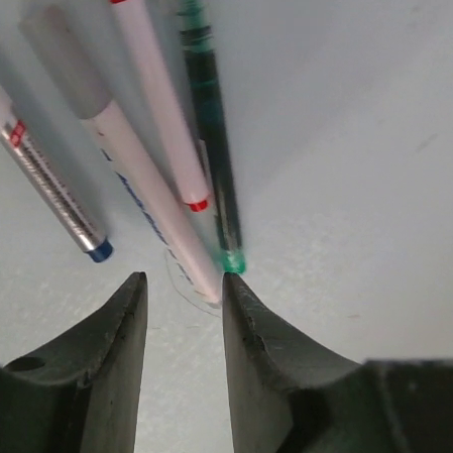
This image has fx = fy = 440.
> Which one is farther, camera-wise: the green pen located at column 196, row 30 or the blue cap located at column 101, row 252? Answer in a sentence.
Of the green pen located at column 196, row 30 and the blue cap located at column 101, row 252, the one with the larger depth is the blue cap.
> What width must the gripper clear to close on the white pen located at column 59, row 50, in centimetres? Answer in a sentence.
The estimated width of the white pen located at column 59, row 50 is 1.3 cm.
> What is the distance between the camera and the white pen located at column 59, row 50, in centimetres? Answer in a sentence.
Measured from the camera, the white pen located at column 59, row 50 is 12.6 cm away.
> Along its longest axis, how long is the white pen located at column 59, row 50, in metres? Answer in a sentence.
Judging from the image, the white pen located at column 59, row 50 is about 0.125 m long.
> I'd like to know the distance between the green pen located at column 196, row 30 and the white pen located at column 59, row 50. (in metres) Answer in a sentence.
Between the green pen located at column 196, row 30 and the white pen located at column 59, row 50, the distance is 0.041 m.
